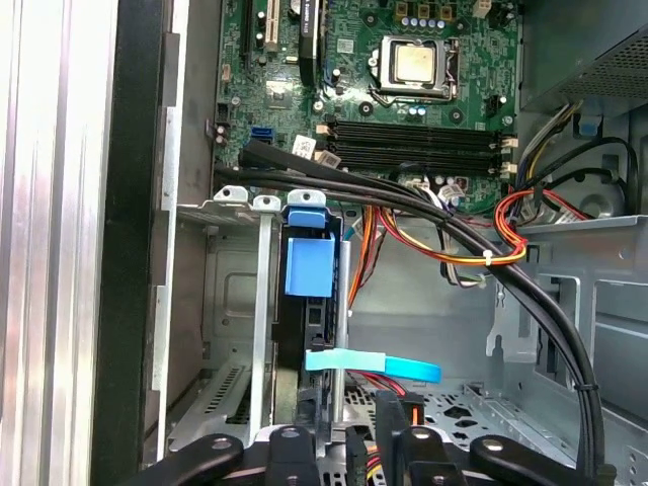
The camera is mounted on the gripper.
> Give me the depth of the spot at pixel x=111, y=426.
0.160 m.
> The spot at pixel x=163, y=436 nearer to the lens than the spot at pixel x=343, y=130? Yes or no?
Yes.
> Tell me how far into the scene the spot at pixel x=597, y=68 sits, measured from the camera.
0.264 m.
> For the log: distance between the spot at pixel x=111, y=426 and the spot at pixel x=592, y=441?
0.228 m.
